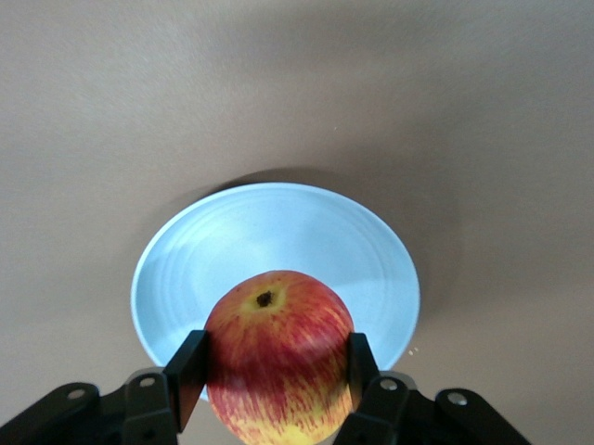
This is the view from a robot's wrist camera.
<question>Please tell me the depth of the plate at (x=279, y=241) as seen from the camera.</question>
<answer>The plate at (x=279, y=241) is at a depth of 24.1cm.</answer>
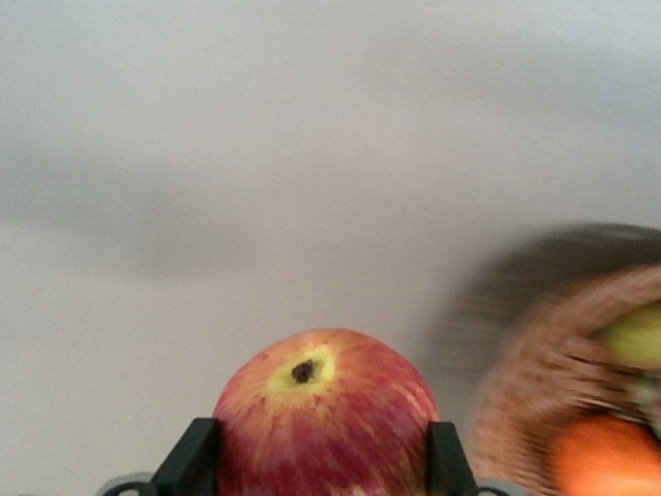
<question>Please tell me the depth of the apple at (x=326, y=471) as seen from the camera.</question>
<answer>The apple at (x=326, y=471) is at a depth of 12.5cm.</answer>
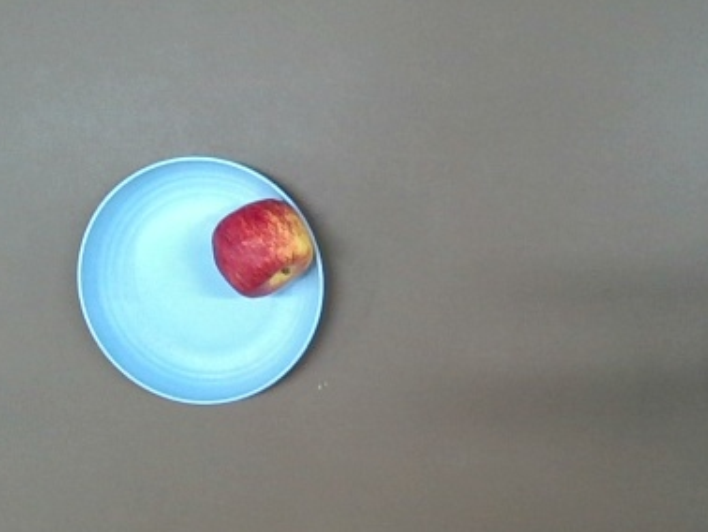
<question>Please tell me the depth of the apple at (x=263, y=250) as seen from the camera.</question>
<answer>The apple at (x=263, y=250) is at a depth of 52.8cm.</answer>
